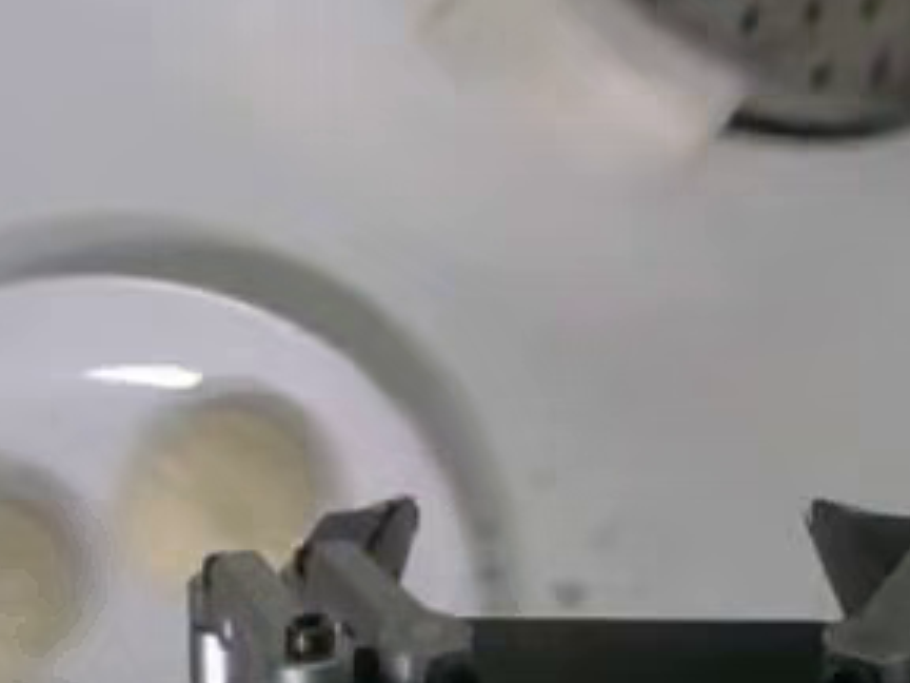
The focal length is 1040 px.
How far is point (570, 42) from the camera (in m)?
0.449
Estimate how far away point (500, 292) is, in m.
0.438
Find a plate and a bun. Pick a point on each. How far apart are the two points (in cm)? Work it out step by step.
Plate: at (23, 324), depth ≈ 38.9 cm
Bun: at (225, 482), depth ≈ 40.4 cm
Gap in the image plane ≈ 9.5 cm
Depth gap = 40.4 − 38.9 = 1.5 cm
Distance = √(gap in the image plane² + depth gap²) = √(9.5² + 1.5²) = 9.6 cm
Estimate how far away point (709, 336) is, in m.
0.464
